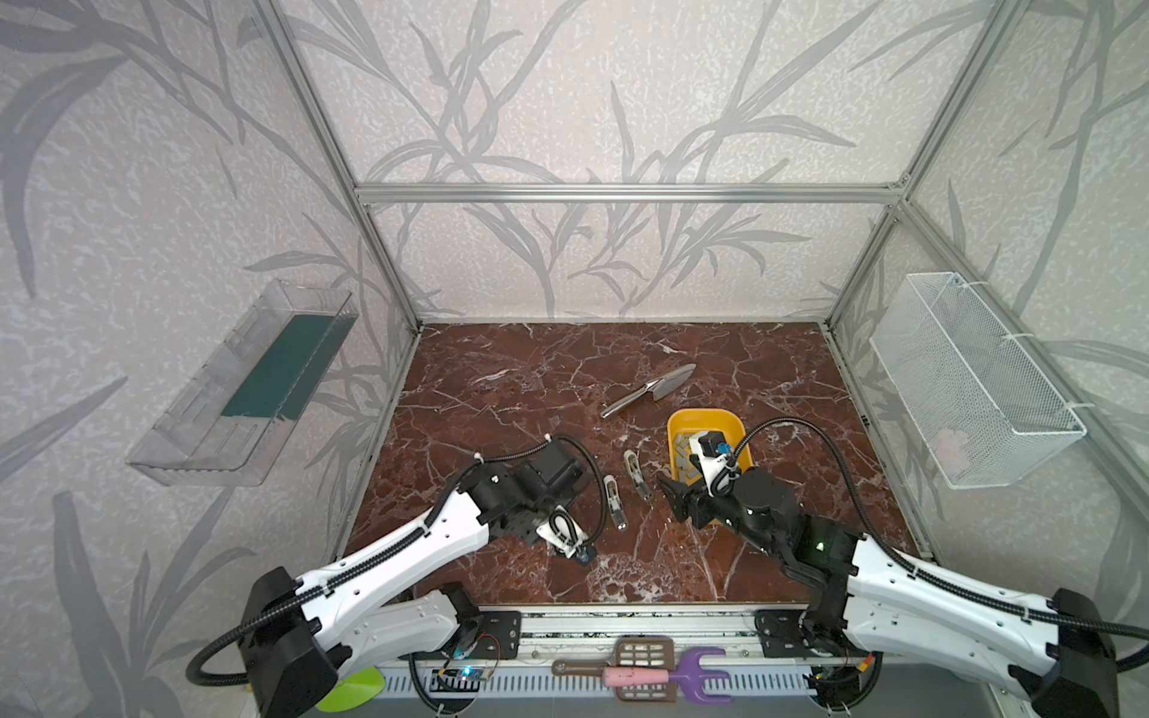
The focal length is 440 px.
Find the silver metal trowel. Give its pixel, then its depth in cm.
(662, 386), 108.6 cm
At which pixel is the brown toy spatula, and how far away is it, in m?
(646, 652), 0.743 m
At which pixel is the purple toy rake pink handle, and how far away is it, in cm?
(692, 674), 70.1 cm
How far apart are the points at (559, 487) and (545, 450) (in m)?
0.05
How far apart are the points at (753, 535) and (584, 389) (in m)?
0.58
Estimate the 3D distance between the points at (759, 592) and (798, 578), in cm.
28.6
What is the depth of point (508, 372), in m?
1.13
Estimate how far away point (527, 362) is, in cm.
114.8
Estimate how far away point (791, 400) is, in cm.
107.7
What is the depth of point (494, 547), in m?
0.85
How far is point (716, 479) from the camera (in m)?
0.64
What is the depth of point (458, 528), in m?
0.49
